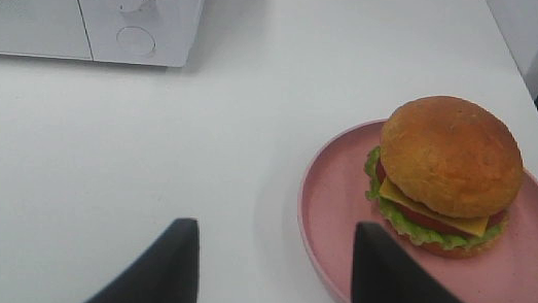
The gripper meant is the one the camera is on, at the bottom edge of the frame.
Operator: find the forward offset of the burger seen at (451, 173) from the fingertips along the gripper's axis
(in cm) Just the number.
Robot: 21.4
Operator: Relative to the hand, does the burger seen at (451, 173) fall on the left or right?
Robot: right
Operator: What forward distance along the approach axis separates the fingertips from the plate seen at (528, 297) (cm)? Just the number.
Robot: 19.9
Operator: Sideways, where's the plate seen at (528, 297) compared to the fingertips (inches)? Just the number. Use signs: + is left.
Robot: -6.8
